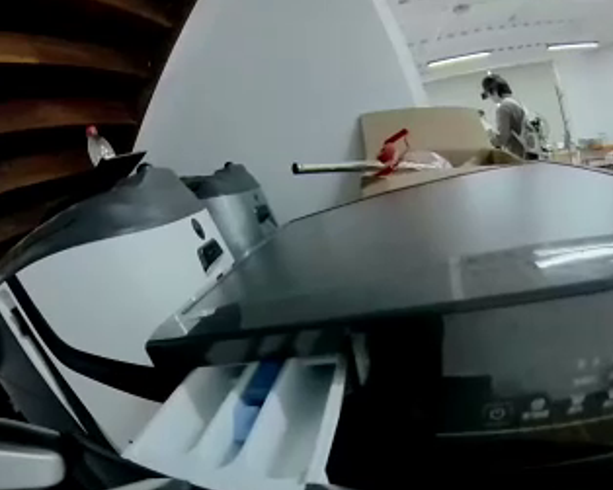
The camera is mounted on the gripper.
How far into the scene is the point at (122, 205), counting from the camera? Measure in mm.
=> 477 millimeters.
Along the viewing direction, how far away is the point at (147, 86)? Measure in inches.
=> Maybe 61.0 inches.
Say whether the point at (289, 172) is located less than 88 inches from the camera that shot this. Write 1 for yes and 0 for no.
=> 1
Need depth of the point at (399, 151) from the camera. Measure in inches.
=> Around 38.2 inches.
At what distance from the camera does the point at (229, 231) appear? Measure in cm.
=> I'd say 116.6 centimeters.
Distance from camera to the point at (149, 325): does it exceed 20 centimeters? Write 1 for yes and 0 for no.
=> 1
